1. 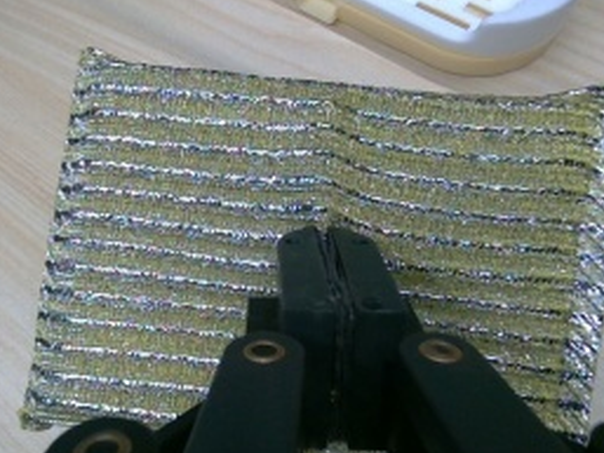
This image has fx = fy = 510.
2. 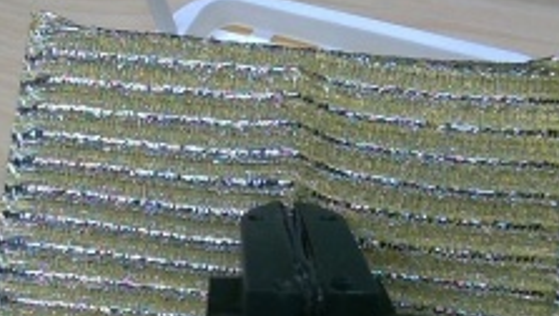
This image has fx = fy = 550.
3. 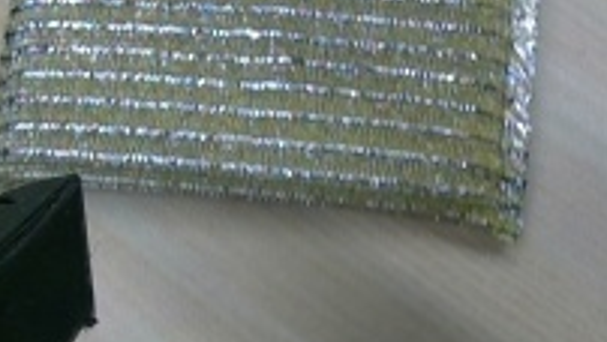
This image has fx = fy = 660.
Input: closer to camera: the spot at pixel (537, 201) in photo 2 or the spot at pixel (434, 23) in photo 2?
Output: The spot at pixel (537, 201) in photo 2 is nearer the lens.
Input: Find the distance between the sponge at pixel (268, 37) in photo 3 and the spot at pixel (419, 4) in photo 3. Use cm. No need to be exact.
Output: Around 4 cm, point to point.
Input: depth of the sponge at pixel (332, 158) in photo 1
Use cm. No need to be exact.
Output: The depth is 12 cm.
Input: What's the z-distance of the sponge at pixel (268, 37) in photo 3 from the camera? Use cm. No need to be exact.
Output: Maybe 16 cm.
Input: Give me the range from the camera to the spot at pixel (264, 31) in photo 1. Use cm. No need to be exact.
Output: Around 22 cm.
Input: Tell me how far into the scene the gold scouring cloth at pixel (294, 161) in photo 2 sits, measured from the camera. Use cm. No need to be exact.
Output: It's roughly 12 cm from the lens.
